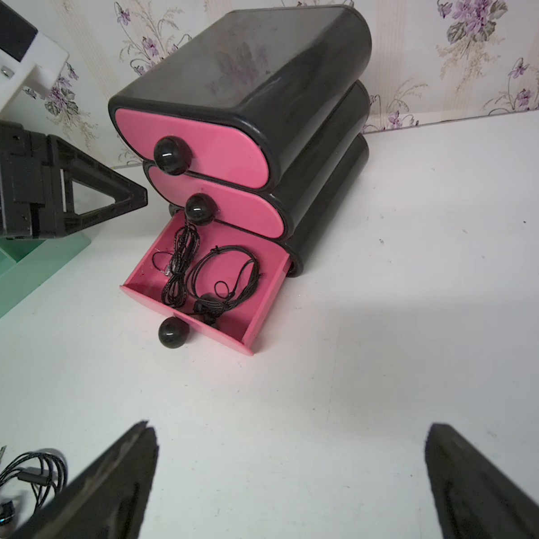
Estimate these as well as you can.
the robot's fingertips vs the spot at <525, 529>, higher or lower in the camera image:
higher
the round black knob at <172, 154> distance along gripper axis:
20.1 centimetres
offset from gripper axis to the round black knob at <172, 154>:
left by 9.5 centimetres, up by 5.4 centimetres
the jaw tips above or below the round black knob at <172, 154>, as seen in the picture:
below
